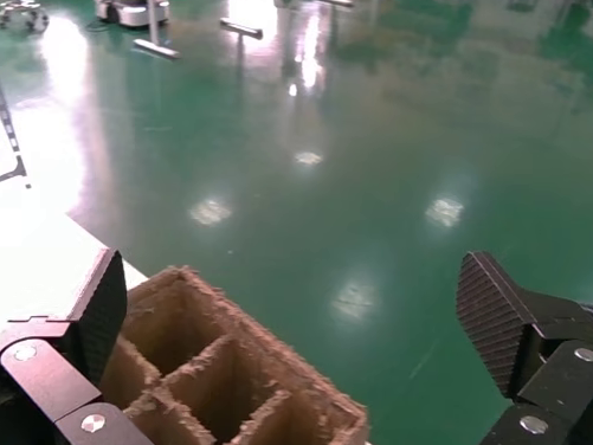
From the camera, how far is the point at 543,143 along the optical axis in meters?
2.915

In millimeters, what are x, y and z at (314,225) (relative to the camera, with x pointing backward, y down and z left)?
(-2203, 14, -69)

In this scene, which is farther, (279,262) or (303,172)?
(303,172)

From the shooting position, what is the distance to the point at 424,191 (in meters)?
2.448

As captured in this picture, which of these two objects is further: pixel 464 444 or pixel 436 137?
pixel 436 137

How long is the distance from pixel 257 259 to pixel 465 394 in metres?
0.879

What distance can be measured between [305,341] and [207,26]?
3491mm

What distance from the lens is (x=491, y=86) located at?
3553mm

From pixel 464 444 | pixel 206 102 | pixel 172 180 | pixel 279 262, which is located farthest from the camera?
pixel 206 102

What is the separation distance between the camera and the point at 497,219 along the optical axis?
2.303 m

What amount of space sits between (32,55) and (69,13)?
1103 millimetres

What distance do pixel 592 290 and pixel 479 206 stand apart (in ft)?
1.910

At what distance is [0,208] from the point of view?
1085mm

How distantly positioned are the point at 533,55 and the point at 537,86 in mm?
761

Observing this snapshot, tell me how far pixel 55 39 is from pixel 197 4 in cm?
150.9

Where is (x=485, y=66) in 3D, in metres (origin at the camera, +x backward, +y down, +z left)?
(-3.854, -1.122, -1.355)

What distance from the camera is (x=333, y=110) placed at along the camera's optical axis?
313.8 cm

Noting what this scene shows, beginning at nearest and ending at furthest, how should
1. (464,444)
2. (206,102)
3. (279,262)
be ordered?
(464,444), (279,262), (206,102)

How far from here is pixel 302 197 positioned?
2377 mm

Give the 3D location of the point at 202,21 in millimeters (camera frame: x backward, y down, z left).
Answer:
(-4519, -1764, 831)

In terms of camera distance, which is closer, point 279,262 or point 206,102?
point 279,262

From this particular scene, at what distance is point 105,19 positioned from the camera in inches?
178.54

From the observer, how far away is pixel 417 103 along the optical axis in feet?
10.761
